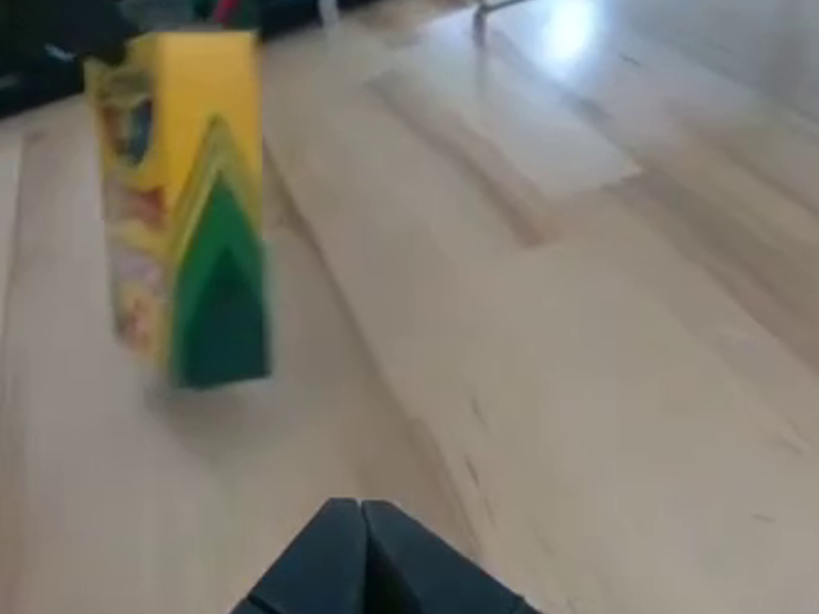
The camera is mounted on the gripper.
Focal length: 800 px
What's the span of the yellow-and-green crayon box at (171, 102) along its longest direction? Answer: Approx. 9.4 cm
From the camera, how far is the yellow-and-green crayon box at (171, 102)? Answer: Approx. 20.8 cm
